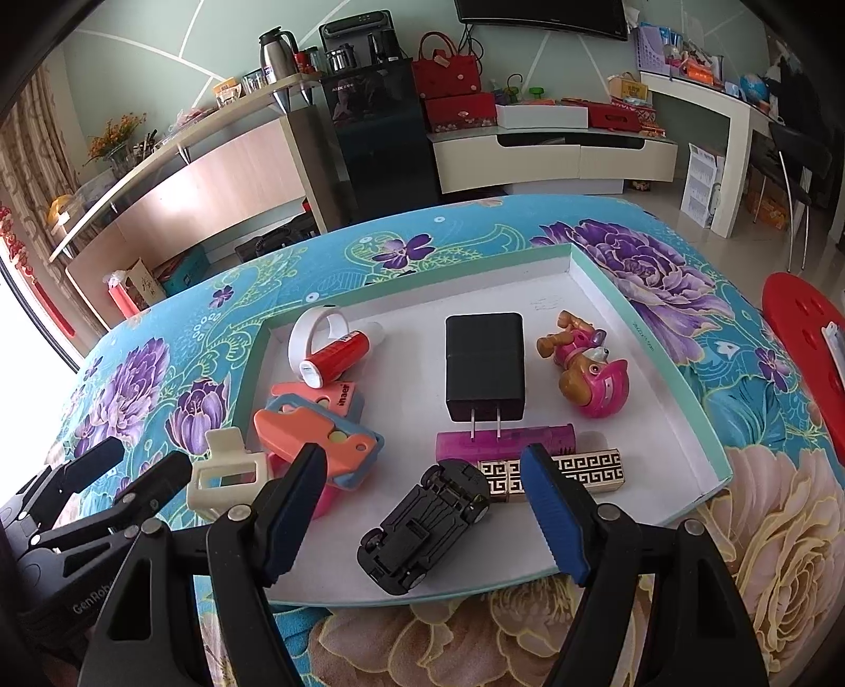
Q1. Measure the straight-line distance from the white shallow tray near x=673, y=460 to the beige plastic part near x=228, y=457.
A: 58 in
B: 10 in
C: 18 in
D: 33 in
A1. B

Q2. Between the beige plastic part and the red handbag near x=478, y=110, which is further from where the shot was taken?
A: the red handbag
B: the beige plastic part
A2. A

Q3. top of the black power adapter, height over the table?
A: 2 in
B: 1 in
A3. A

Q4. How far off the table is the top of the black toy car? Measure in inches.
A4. 1 in

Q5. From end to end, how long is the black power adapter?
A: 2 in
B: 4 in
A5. A

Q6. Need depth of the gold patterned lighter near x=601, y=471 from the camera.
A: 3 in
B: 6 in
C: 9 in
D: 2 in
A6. B

